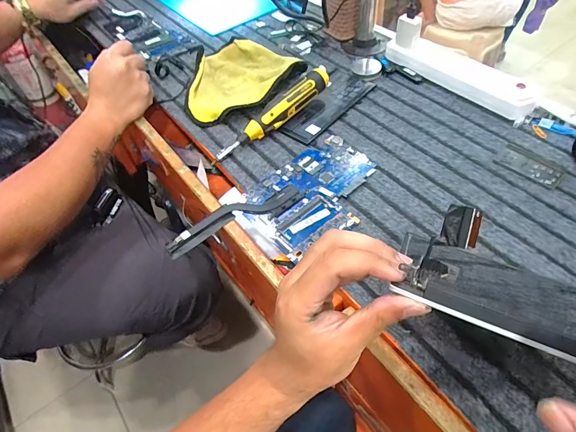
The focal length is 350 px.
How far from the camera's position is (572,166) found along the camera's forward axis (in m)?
0.457

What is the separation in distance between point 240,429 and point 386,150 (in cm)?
39.2

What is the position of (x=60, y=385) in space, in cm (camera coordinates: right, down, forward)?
(-70.7, 52.7, 111.8)

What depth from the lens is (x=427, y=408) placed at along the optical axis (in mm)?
309

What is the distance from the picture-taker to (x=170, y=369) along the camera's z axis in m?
1.104

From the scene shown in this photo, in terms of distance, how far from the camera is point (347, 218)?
1.421 feet

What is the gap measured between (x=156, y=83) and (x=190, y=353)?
0.812m

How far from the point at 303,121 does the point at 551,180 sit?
13.75 inches

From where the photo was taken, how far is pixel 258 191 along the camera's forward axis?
1.553 ft

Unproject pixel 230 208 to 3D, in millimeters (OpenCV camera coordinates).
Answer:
(-74, -10, 458)

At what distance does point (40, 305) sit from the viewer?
0.605 metres

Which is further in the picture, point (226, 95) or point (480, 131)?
point (226, 95)

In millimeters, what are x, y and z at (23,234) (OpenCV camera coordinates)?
(-355, 24, 484)

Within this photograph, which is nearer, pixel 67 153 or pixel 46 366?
pixel 67 153

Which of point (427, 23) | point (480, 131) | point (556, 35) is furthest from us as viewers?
point (556, 35)

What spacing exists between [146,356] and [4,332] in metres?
0.532

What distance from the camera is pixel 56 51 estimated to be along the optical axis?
2.623 ft

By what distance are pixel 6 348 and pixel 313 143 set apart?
2.189ft

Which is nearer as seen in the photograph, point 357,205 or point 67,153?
point 357,205

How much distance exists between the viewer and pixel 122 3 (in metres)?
0.915

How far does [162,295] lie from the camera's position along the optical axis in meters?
0.611

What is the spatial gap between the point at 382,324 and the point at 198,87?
21.69 inches

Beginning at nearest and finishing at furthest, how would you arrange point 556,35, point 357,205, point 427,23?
point 357,205 < point 427,23 < point 556,35
